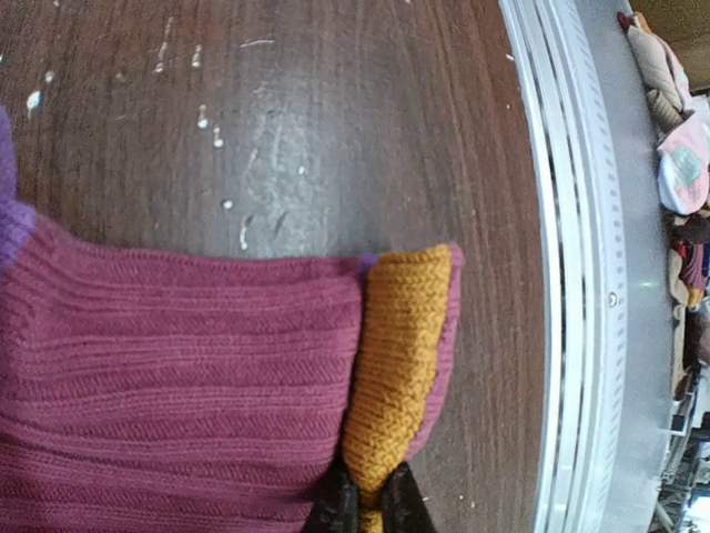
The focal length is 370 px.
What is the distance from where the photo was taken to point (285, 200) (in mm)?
89

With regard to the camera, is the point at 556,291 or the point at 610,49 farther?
the point at 610,49

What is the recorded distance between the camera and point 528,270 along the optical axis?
15.3cm

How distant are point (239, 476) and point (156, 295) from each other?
1.67 inches

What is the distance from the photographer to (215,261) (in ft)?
0.25

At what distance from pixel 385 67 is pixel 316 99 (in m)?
0.03

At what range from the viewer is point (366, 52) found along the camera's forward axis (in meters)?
0.10

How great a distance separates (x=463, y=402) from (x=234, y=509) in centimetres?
8.7

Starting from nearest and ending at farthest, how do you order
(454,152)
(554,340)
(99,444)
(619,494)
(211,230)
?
(99,444) → (211,230) → (454,152) → (554,340) → (619,494)

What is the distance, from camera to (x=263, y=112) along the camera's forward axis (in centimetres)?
8.6

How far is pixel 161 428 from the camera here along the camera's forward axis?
2.46 inches

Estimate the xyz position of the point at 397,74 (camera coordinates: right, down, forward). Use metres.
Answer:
(0.011, -0.067, 0.112)

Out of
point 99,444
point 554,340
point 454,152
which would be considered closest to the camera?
point 99,444

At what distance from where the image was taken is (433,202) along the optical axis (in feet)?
0.39

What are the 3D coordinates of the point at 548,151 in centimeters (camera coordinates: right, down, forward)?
(9.5, -6.5, 16.9)

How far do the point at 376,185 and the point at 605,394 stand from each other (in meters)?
0.22

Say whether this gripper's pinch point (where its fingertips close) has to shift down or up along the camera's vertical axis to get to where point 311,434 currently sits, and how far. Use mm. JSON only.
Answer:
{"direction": "up", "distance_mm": 18}

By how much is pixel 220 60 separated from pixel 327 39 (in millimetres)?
35

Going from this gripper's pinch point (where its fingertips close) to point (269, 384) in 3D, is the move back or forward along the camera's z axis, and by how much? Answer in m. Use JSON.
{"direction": "back", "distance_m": 0.018}

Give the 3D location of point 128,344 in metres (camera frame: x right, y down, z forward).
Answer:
(-0.045, 0.013, 0.060)

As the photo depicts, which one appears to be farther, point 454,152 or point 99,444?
point 454,152

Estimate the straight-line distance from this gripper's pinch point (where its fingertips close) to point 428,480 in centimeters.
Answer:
3.7

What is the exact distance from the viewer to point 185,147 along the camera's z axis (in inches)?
2.94

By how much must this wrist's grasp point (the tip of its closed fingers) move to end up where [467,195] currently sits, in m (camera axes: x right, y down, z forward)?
(0.036, -0.082, 0.036)

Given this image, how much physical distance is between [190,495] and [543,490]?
188mm

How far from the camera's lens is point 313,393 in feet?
0.26

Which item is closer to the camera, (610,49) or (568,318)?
(568,318)
